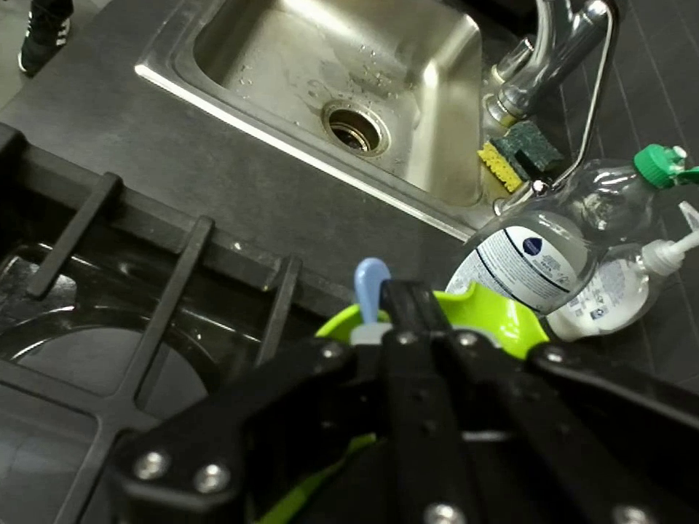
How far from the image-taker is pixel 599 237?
1.266 ft

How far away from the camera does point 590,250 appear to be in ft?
1.31

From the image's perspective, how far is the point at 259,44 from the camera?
799 mm

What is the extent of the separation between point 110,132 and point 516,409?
424mm

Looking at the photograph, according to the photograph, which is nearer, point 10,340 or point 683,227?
point 10,340

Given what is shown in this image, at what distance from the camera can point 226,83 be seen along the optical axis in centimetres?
70.3

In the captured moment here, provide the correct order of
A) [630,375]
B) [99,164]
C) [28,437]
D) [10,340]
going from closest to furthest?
[630,375]
[28,437]
[10,340]
[99,164]

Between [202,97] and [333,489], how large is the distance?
471mm

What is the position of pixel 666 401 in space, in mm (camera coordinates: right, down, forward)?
(62, 27, 109)

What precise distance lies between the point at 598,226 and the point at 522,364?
0.29 m

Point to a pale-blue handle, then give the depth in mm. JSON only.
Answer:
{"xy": [370, 287], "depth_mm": 180}

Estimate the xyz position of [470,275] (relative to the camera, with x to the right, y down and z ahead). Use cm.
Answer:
(10.1, 1.1, 45.8)

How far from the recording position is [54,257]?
10.07 inches

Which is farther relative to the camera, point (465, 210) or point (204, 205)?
point (465, 210)

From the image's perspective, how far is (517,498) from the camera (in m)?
0.09

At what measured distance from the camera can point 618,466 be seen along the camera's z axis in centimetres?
8.1

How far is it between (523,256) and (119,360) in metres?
0.30

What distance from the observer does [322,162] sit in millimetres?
523
